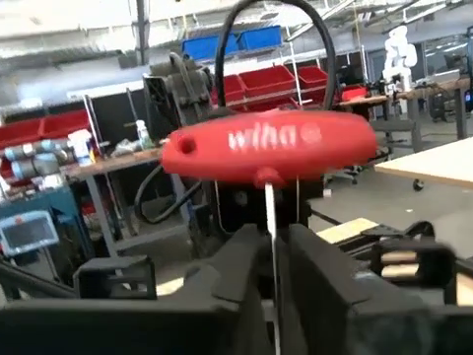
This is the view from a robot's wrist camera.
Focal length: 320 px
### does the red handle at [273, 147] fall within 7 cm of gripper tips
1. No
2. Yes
2

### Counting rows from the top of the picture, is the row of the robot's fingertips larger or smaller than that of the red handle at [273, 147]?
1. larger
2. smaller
1

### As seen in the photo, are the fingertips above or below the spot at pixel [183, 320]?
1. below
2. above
2

